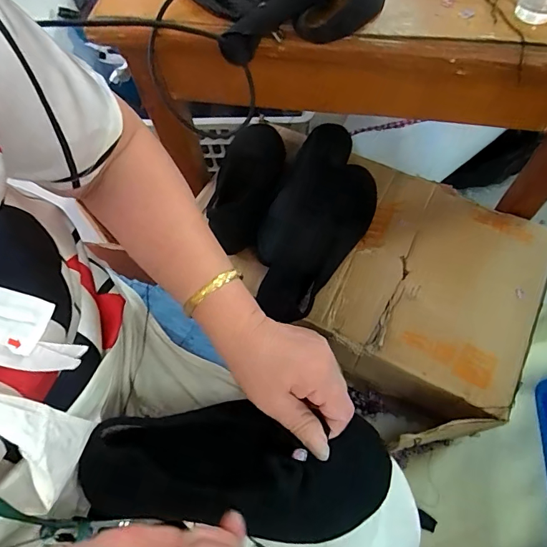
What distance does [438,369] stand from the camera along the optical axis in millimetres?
554

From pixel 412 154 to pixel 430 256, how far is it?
418mm

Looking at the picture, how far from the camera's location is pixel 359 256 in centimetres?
60.3

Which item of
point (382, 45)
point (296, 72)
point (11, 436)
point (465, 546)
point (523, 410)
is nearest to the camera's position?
point (11, 436)

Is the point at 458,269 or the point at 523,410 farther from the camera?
the point at 523,410

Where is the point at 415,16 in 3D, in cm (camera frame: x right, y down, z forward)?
(14.9, -26.9, 41.4)

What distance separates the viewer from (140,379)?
0.41m

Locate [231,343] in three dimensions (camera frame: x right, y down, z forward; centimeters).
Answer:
(-3.3, 5.4, 32.6)

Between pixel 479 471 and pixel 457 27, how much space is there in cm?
74.1

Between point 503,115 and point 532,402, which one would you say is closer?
point 503,115

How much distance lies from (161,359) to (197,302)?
107mm

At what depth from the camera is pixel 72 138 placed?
266mm

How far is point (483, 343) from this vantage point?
544mm

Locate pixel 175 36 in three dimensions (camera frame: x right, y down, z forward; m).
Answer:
(-0.100, -0.244, 0.423)

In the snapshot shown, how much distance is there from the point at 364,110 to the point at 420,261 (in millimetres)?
234

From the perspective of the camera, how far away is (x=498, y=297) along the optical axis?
0.57 m

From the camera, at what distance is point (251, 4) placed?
1.334ft

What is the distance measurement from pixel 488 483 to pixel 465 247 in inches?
18.23

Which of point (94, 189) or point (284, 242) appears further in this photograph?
point (284, 242)

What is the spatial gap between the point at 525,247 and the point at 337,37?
41.2 cm

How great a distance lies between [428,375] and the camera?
556 millimetres

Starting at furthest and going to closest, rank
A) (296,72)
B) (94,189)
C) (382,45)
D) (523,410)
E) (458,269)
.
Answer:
(523,410), (458,269), (296,72), (382,45), (94,189)

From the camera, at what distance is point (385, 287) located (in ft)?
1.93
